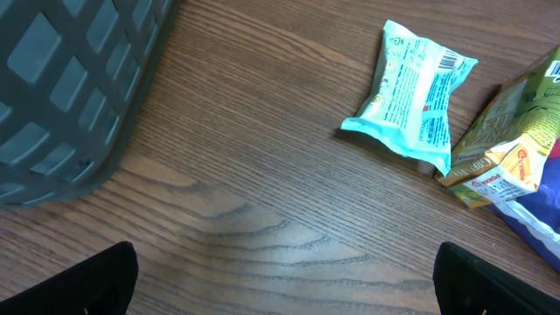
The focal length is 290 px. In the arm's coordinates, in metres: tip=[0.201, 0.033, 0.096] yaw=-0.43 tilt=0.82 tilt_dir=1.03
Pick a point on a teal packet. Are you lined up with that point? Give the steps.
Teal packet: at (423, 70)
Where the gripper would land, going straight down: (261, 261)
Error right in the image: about 0.127 m
Error up in the image: about 0.150 m
Image right, in the arm's axes = (cos(yaw), sin(yaw)) = (cos(-0.43), sin(-0.43)) = (0.909, -0.417)
Image up, in the arm's axes = (-sin(yaw), cos(yaw)) = (0.417, 0.909)
Move = error right * image right + error up * image up = 0.127 * (0.909, -0.417) + 0.150 * (0.417, 0.909) = (0.178, 0.083) m
Target = tip + move = (0.201, 0.033) + (0.178, 0.083) = (0.379, 0.116) m
Distance to move = sqrt(0.178^2 + 0.083^2) = 0.196 m
Lined up (within 0.02 m)? 0.196 >= 0.02, so no
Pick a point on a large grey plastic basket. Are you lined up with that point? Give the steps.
Large grey plastic basket: at (82, 45)
Where the gripper would land, going straight down: (261, 261)
Error right in the image: about -0.086 m
Error up in the image: about 0.086 m
Image right, in the arm's axes = (cos(yaw), sin(yaw)) = (cos(-0.43), sin(-0.43)) = (0.909, -0.417)
Image up, in the arm's axes = (-sin(yaw), cos(yaw)) = (0.417, 0.909)
Move = error right * image right + error up * image up = -0.086 * (0.909, -0.417) + 0.086 * (0.417, 0.909) = (-0.042, 0.114) m
Target = tip + move = (0.201, 0.033) + (-0.042, 0.114) = (0.159, 0.147) m
Distance to move = sqrt((-0.042)^2 + 0.114^2) = 0.121 m
Lined up (within 0.02 m)? 0.121 >= 0.02, so no
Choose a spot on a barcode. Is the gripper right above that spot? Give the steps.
Barcode: at (450, 57)
Where the gripper would land, going straight down: (261, 261)
Error right in the image: about 0.154 m
Error up in the image: about 0.164 m
Image right, in the arm's axes = (cos(yaw), sin(yaw)) = (cos(-0.43), sin(-0.43)) = (0.909, -0.417)
Image up, in the arm's axes = (-sin(yaw), cos(yaw)) = (0.417, 0.909)
Move = error right * image right + error up * image up = 0.154 * (0.909, -0.417) + 0.164 * (0.417, 0.909) = (0.208, 0.085) m
Target = tip + move = (0.201, 0.033) + (0.208, 0.085) = (0.409, 0.118) m
Distance to move = sqrt(0.208^2 + 0.085^2) = 0.225 m
Lined up (within 0.02 m)? 0.225 >= 0.02, so no
